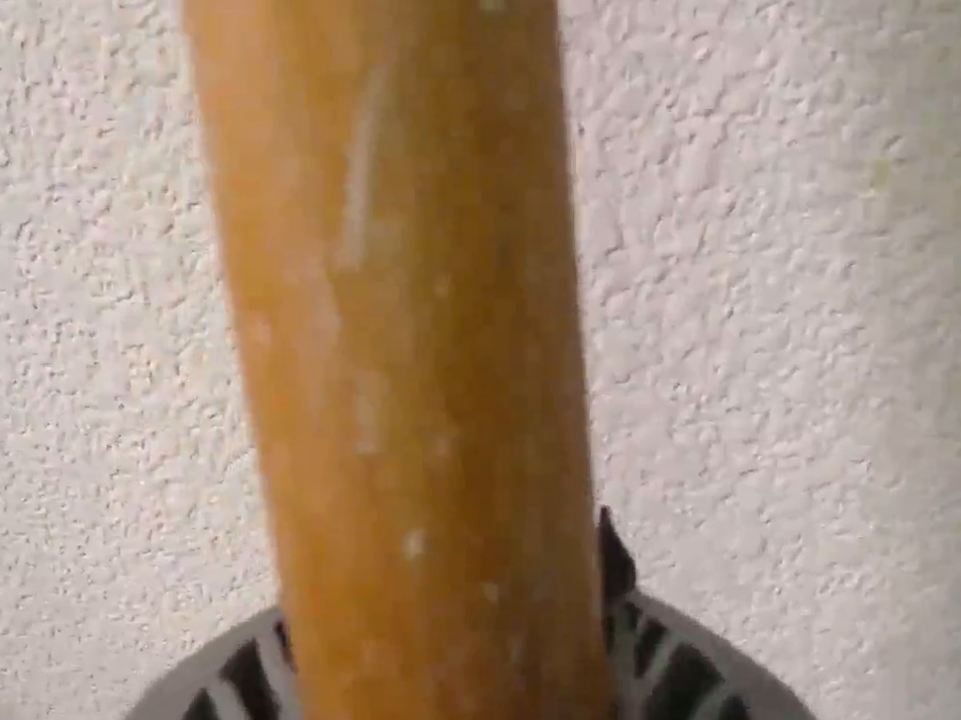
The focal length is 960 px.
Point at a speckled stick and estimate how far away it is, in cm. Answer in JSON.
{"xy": [377, 67], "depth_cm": 6.7}
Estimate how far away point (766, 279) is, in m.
0.173
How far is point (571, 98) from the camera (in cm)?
16.6
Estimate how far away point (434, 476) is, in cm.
7.6
